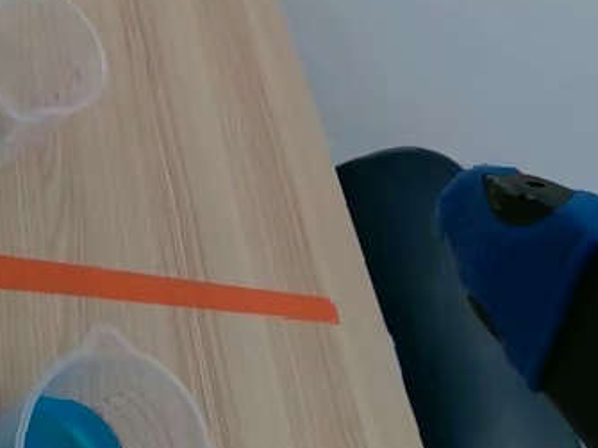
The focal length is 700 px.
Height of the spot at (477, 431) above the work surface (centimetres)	1.7
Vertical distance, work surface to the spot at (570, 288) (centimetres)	30.1
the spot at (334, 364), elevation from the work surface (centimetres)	0.0
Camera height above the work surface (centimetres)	33.1
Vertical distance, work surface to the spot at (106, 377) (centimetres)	6.3
